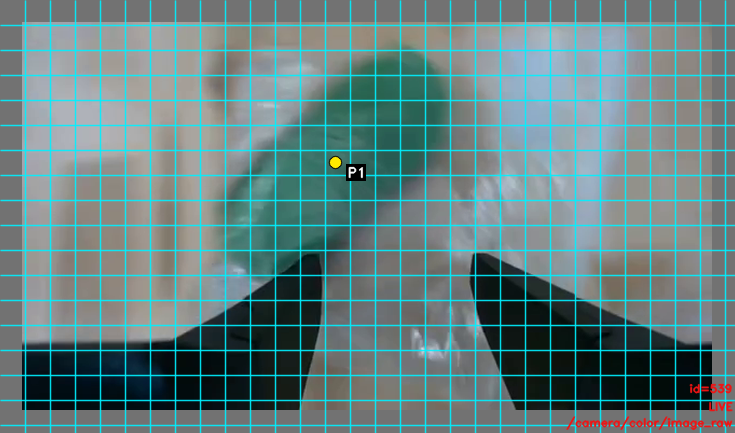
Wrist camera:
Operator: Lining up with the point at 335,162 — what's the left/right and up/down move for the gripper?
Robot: Left 23 mm; up 26 mm
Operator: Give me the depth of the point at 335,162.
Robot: ~142 mm
